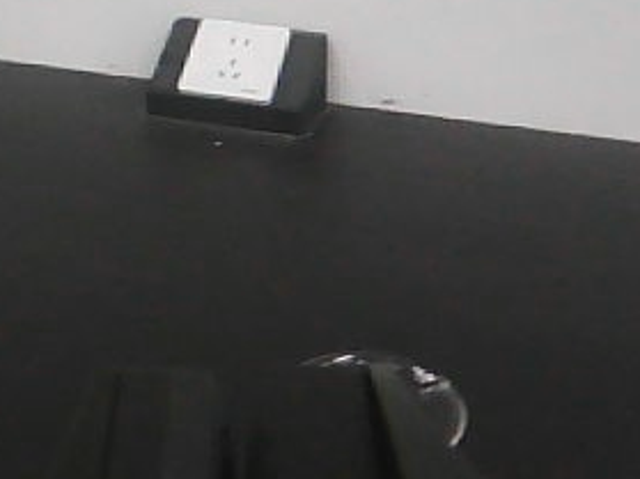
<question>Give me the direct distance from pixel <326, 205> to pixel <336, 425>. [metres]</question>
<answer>0.717 m.</answer>
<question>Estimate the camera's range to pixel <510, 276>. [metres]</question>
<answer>0.743 m.</answer>
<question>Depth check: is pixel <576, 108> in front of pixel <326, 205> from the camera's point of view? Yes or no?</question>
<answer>No.</answer>
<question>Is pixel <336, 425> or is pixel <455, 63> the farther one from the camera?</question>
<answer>Pixel <455, 63>.</answer>
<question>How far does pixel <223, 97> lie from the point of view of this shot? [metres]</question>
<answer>0.932 m.</answer>
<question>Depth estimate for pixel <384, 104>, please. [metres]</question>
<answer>0.992 m.</answer>
